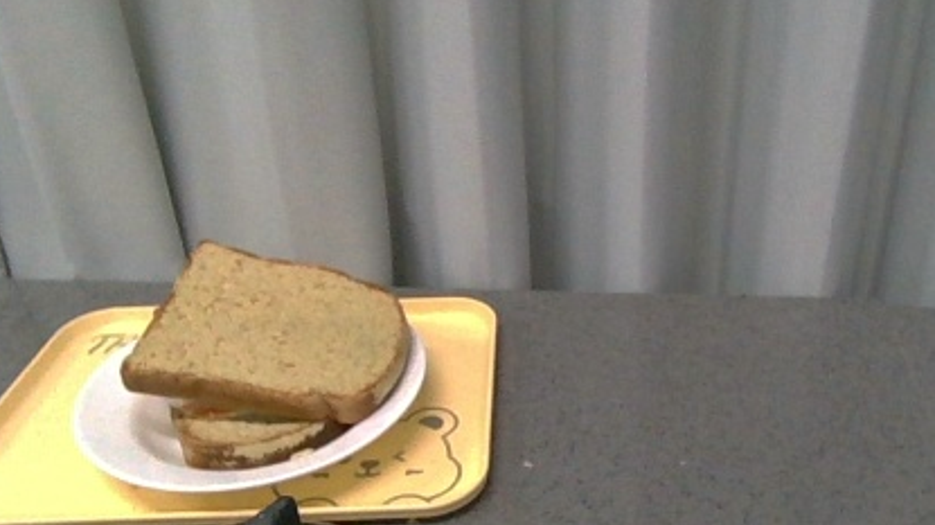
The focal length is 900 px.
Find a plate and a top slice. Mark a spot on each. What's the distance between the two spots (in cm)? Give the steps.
Plate: at (125, 435), depth ≈ 50.7 cm
Top slice: at (271, 334), depth ≈ 50.8 cm
Offset across the image ≈ 10.1 cm
Depth offset = 50.8 - 50.7 = 0.1 cm
Straight-line distance = √(offset across the image² + depth offset²) = √(10.1² + 0.1²) = 10.1 cm
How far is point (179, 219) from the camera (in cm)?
71.7
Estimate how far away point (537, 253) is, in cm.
75.4
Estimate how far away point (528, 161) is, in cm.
70.5
